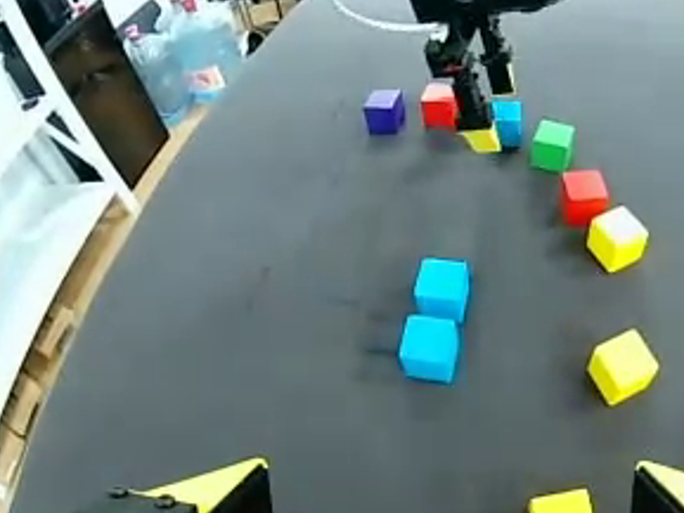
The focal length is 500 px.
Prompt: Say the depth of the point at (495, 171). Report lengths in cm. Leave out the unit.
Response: 41.0

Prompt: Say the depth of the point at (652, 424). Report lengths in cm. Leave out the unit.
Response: 24.8

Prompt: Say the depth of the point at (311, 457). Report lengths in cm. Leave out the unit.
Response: 30.2

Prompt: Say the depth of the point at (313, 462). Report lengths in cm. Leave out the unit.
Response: 29.9

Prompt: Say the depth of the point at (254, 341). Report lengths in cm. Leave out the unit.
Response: 36.8

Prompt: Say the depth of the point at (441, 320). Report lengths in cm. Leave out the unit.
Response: 30.5

